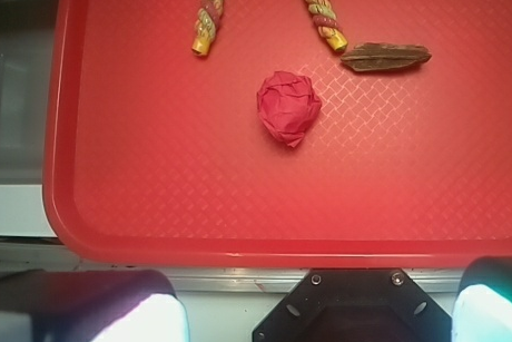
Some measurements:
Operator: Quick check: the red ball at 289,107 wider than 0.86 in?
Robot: yep
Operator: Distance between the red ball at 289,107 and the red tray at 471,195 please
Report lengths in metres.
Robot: 0.160 m
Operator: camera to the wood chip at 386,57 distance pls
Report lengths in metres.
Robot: 0.286 m
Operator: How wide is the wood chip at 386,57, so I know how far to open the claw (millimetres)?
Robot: 22 mm
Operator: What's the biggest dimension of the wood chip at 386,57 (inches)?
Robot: 2.8 in
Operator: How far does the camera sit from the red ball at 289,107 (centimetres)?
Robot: 26.0 cm
